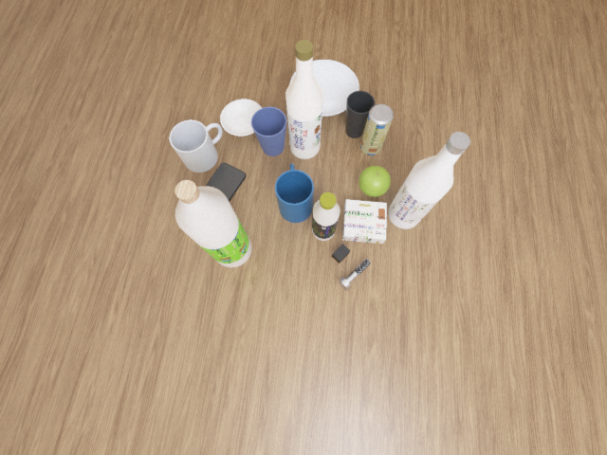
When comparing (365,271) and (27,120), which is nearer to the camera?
(365,271)

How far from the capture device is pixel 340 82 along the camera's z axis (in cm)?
89.7

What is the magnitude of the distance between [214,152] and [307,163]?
0.230 m

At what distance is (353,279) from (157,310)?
426 mm

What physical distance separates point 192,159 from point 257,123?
17.4 cm

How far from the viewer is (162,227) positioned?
77.6 cm

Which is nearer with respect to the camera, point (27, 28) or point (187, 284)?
point (187, 284)

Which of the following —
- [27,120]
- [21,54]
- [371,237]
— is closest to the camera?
[371,237]

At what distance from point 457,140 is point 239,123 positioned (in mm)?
560

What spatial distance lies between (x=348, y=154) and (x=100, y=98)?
2.265ft

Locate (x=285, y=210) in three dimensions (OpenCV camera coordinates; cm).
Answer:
(-3.8, -3.6, 71.8)

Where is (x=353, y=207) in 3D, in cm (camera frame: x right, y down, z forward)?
(11.3, -4.6, 75.2)

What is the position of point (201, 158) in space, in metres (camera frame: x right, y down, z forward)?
(-0.238, -0.160, 0.772)

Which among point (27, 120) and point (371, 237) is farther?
point (27, 120)

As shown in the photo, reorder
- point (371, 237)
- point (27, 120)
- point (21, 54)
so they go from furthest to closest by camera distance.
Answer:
point (21, 54)
point (27, 120)
point (371, 237)

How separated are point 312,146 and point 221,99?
12.13 inches

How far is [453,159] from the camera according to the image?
1.713 feet

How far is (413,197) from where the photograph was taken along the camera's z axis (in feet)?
2.072

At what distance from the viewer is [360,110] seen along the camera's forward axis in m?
0.815

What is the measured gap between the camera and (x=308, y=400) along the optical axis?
65.4 cm

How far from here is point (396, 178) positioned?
31.96 inches

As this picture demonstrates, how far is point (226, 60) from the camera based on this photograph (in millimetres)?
939

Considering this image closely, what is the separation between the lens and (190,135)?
31.81 inches
